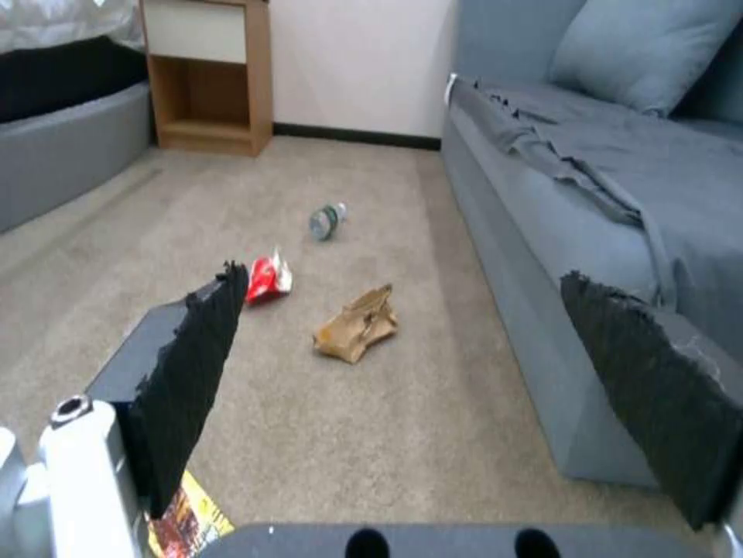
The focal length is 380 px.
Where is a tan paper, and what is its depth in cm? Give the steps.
Location: (364, 322)
Endpoints: (324, 353), (389, 305)
Apparent size = sqrt((389 - 324)^2 + (353 - 305)^2) = 81 px
Actual size ≈ 15.9 cm
Depth = focal length * actual size / apparent size = 380 * 15.9 / 81 = 74.6 cm
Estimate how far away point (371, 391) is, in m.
0.67
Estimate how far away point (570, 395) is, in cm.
53.7
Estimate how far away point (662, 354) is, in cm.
8.3
